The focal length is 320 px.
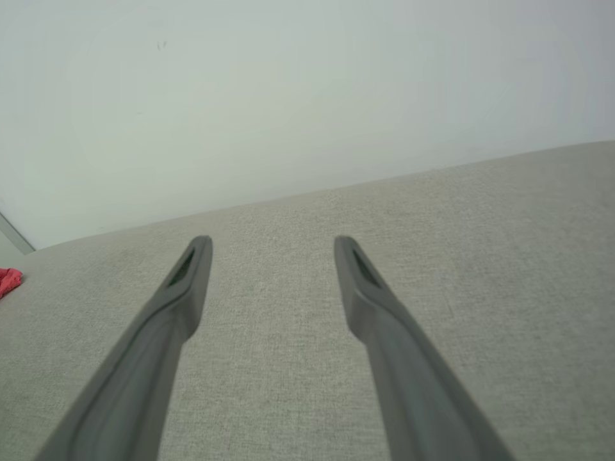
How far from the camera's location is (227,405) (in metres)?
0.219

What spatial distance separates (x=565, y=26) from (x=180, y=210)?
0.734 meters

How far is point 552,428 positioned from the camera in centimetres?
17.9

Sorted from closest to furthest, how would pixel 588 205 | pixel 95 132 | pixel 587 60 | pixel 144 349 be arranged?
pixel 144 349 < pixel 588 205 < pixel 587 60 < pixel 95 132

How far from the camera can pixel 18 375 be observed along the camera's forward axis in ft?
0.924

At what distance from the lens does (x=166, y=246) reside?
1.378 ft

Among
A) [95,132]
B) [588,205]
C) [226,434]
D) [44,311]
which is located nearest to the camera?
[226,434]

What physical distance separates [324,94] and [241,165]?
8.09 inches

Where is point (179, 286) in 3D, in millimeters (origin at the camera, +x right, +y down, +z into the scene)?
(-35, 15, 82)

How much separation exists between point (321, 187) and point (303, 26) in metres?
0.277

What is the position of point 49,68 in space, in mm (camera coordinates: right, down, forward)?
(-488, -309, 526)

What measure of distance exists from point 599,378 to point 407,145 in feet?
1.473

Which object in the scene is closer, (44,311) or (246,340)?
(246,340)

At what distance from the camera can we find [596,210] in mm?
301

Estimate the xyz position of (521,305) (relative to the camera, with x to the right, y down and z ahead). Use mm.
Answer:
(151, 53, 238)

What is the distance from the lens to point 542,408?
0.613 feet

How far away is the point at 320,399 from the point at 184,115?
54.0 centimetres

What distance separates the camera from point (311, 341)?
0.810ft

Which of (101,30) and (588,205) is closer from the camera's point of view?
(588,205)

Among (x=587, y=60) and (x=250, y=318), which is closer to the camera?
(x=250, y=318)

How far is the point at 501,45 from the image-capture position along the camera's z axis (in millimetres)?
483

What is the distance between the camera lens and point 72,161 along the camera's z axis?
0.637 m

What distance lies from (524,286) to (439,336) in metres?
0.079
